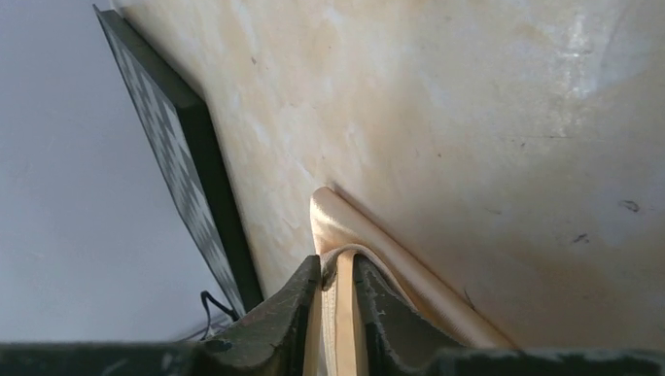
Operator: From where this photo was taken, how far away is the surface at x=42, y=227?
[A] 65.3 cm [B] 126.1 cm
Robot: A
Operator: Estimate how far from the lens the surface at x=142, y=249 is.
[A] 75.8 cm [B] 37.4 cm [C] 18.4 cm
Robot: A
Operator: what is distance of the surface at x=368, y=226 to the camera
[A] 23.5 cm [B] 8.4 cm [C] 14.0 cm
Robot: C
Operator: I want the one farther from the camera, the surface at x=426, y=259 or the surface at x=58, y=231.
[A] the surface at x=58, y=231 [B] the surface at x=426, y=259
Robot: A
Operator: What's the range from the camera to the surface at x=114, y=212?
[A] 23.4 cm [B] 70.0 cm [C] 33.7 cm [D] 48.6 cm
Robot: B
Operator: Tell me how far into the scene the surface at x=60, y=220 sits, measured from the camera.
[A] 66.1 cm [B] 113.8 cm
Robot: A
